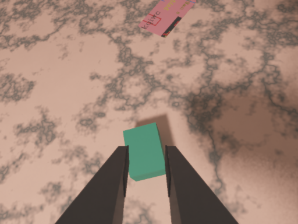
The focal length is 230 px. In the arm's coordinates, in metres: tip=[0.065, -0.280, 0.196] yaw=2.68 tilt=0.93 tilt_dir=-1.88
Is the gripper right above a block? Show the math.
Block: at (145, 152)
Spot straight below the gripper: (166, 181)
Offset right in the picture ≈ -0.018 m
Offset up in the picture ≈ 0.026 m
Picture right, in the arm's axes = (cos(yaw), sin(yaw)) = (cos(2.68), sin(2.68)) = (-0.895, 0.445)
Picture up, in the arm's axes = (-sin(yaw), cos(yaw)) = (-0.445, -0.895)
Move = offset right × picture right + offset up × picture up = -0.018 × (-0.895, 0.445) + 0.026 × (-0.445, -0.895) = (0.005, -0.031) m
Target = tip + move = (0.065, -0.280) + (0.005, -0.031) = (0.070, -0.311) m
Distance to move = √(0.005² + (-0.031)²) = 0.031 m
Lined up (within 0.02 m)? 0.031 ≥ 0.02, so no
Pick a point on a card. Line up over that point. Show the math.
Card: at (166, 16)
Spot straight below the gripper: (166, 181)
Offset right in the picture ≈ 0.008 m
Offset up in the picture ≈ 0.247 m
Picture right, in the arm's axes = (cos(yaw), sin(yaw)) = (cos(2.68), sin(2.68)) = (-0.895, 0.445)
Picture up, in the arm's axes = (-sin(yaw), cos(yaw)) = (-0.445, -0.895)
Move = offset right × picture right + offset up × picture up = 0.008 × (-0.895, 0.445) + 0.247 × (-0.445, -0.895) = (-0.117, -0.218) m
Target = tip + move = (0.065, -0.280) + (-0.117, -0.218) = (-0.052, -0.498) m
Distance to move = √((-0.117)² + (-0.218)²) = 0.247 m
Lined up before the move (within 0.02 m)? 0.247 ≥ 0.02, so no
